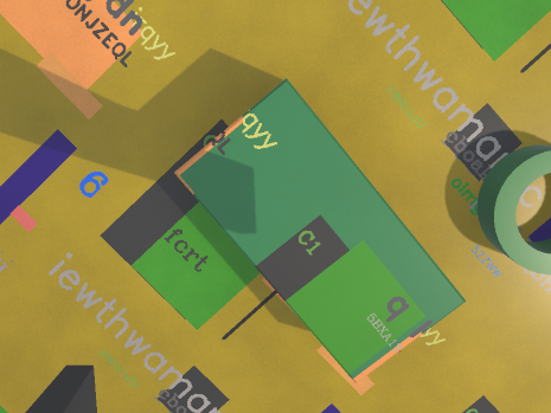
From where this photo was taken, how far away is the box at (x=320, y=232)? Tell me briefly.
Around 0.203m.
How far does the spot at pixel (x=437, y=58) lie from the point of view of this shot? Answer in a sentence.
I'd estimate 0.228m.
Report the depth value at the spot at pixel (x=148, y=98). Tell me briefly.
About 0.232m.
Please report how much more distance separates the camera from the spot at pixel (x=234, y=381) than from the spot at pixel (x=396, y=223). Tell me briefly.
Looks like 0.052m.
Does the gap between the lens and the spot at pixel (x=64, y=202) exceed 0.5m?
Nope
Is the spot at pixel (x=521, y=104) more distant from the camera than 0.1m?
Yep
